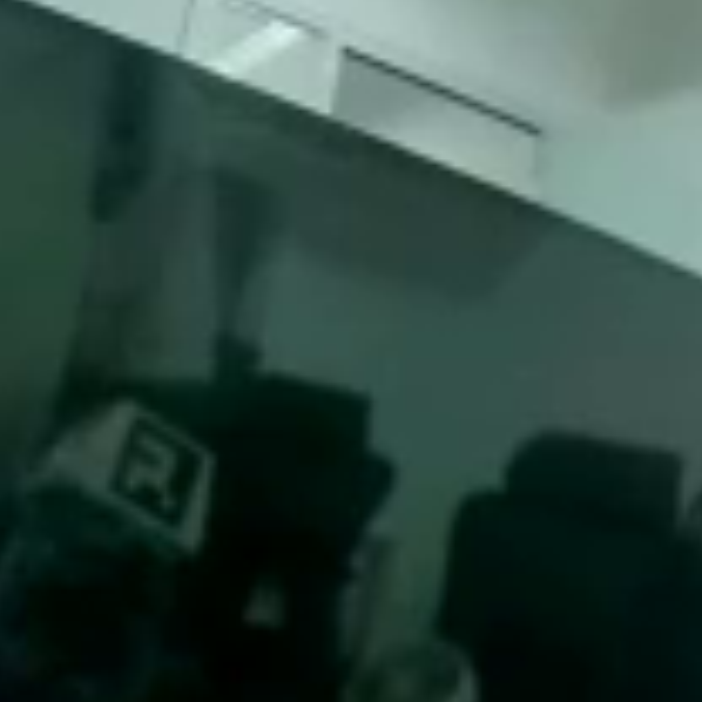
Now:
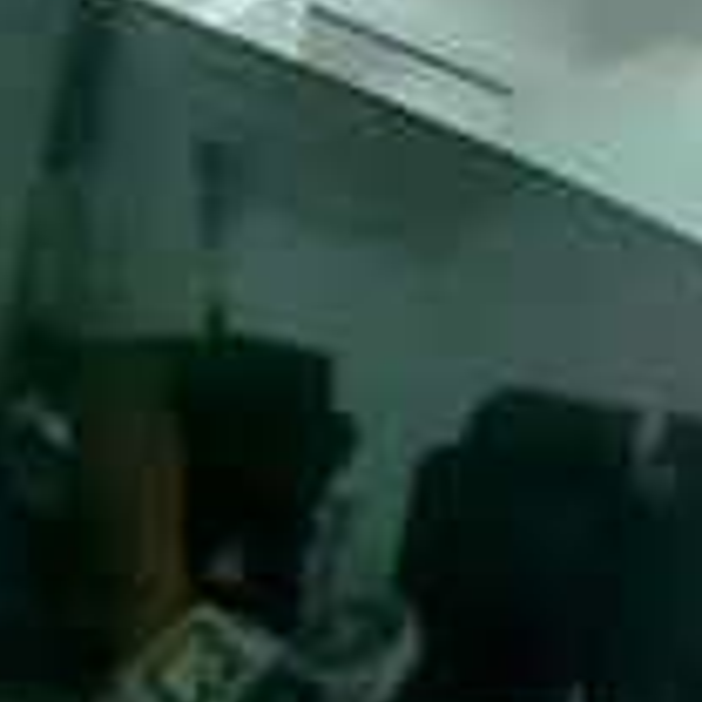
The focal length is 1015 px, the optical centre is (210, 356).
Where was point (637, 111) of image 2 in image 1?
[673, 149]
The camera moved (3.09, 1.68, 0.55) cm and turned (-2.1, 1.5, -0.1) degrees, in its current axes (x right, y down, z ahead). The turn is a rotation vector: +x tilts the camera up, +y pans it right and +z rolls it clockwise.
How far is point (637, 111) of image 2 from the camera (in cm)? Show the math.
In image 1: (673, 149)
Lens distortion: too large to triangulate
Depth by eye ≈ 349.4 cm
